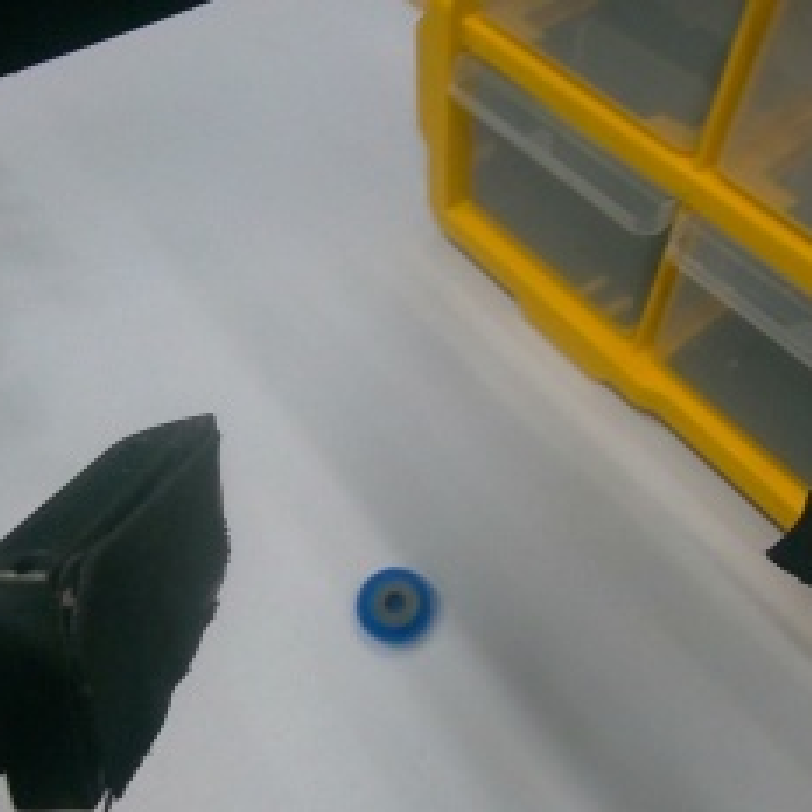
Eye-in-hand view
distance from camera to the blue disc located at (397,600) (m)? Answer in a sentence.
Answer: The distance between the lens and the blue disc located at (397,600) is 0.289 meters.
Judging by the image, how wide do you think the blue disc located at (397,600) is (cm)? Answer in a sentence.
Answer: In reality, the blue disc located at (397,600) is 2.8 centimeters wide.
